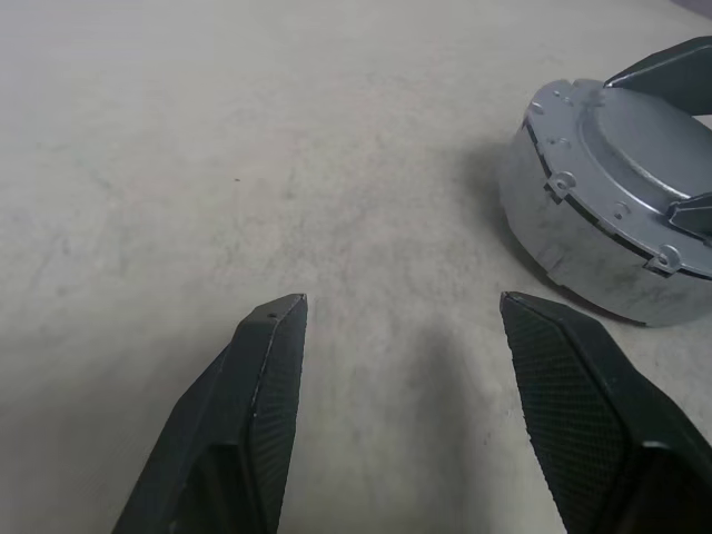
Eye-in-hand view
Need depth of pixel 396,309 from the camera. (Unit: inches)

About 5.1 in.

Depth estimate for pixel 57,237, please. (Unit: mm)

About 125 mm.

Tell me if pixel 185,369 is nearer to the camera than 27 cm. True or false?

True.

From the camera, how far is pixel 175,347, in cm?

Its depth is about 11.1 cm.

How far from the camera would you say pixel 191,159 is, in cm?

About 15.5 cm.

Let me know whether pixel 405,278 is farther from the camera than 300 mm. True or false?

False.

